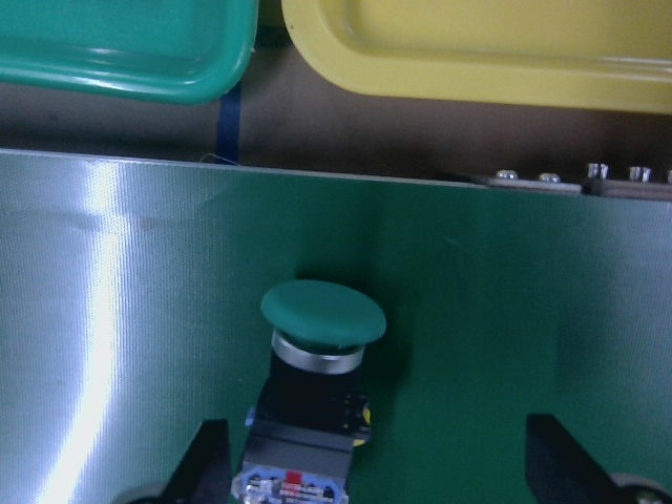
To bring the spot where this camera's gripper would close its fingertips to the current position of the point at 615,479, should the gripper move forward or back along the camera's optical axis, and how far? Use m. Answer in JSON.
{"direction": "forward", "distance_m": 0.019}

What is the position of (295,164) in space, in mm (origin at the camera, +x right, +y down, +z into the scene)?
(-20, -41, 227)

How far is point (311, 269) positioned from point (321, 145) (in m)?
0.08

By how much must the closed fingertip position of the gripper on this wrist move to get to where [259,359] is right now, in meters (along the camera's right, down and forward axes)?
(-0.039, -0.020, 0.011)

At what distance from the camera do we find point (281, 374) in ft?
0.50

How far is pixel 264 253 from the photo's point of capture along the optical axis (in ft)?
0.54

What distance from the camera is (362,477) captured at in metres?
0.18

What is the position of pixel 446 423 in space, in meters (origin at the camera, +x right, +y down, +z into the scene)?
(0.039, 0.062, 0.176)

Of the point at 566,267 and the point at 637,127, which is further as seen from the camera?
the point at 637,127

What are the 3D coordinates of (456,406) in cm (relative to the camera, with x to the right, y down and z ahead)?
(4.2, 5.5, 17.4)

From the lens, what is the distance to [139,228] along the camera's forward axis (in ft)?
0.53

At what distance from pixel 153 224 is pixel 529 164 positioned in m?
0.17

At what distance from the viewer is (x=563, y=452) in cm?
12.1

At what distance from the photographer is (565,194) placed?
160mm

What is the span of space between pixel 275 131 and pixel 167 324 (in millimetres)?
102

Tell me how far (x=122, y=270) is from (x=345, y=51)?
0.12 metres

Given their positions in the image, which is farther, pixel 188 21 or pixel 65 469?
pixel 188 21

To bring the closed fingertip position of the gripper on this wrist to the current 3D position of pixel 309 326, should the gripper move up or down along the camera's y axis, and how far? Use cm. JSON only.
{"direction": "up", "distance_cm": 3.5}

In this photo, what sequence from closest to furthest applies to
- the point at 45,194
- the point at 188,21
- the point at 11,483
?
the point at 45,194
the point at 11,483
the point at 188,21

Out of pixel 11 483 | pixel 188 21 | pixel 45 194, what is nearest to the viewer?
pixel 45 194

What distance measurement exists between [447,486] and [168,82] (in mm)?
190

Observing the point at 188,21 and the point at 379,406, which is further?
the point at 188,21

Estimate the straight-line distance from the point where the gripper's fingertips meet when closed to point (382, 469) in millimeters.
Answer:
30

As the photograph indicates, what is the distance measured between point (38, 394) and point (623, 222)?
211 millimetres

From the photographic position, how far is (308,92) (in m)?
0.22

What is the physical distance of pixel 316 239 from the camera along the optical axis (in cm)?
16.2

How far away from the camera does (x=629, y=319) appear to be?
0.551 feet
